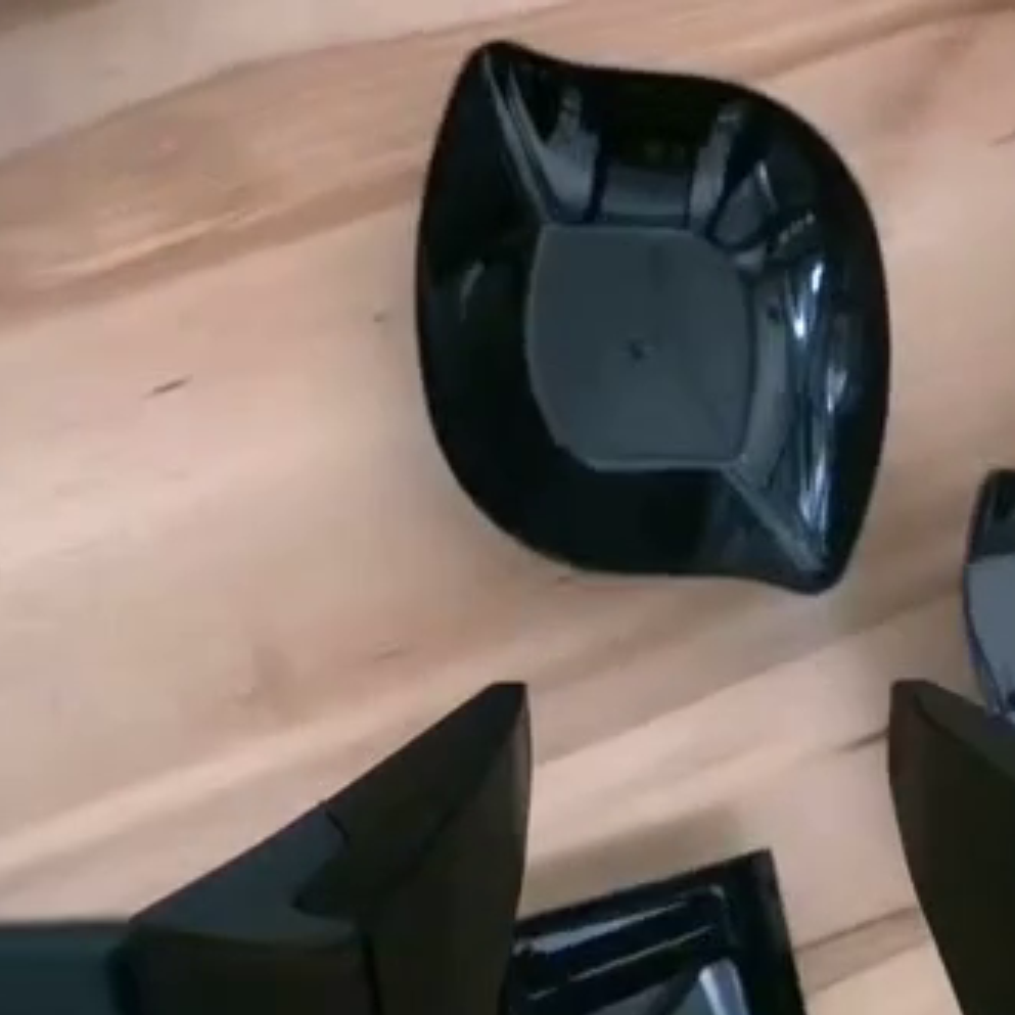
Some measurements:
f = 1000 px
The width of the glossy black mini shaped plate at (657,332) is 8cm.
